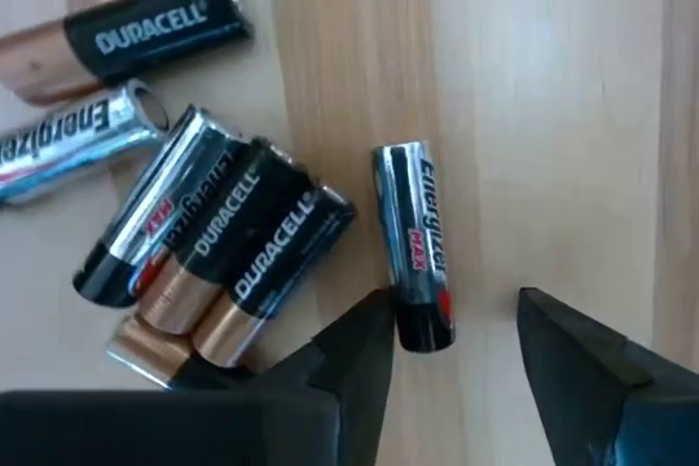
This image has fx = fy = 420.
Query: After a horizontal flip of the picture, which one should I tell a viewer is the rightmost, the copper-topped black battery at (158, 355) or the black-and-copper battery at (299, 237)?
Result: the copper-topped black battery
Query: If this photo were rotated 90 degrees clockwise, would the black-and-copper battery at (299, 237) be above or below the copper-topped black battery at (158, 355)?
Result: below
